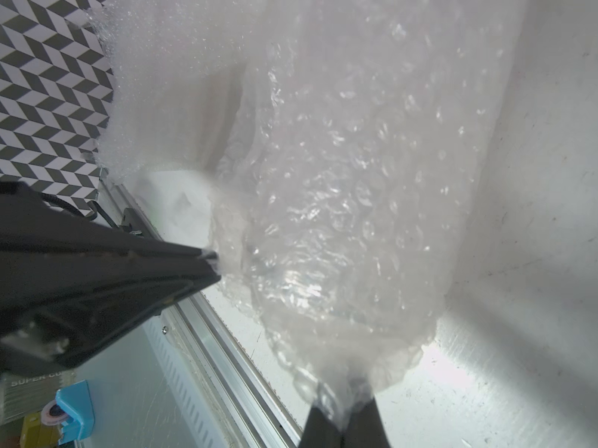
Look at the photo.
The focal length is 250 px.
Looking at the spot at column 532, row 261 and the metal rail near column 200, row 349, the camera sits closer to the spot at column 532, row 261.
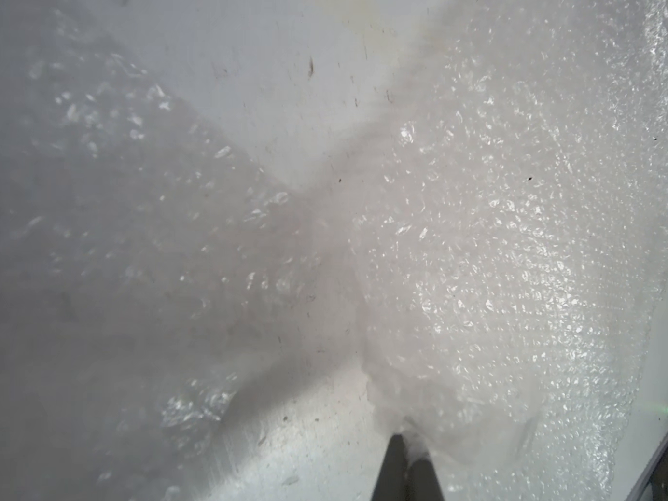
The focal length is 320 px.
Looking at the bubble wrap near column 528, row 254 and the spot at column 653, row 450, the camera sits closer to the bubble wrap near column 528, row 254.
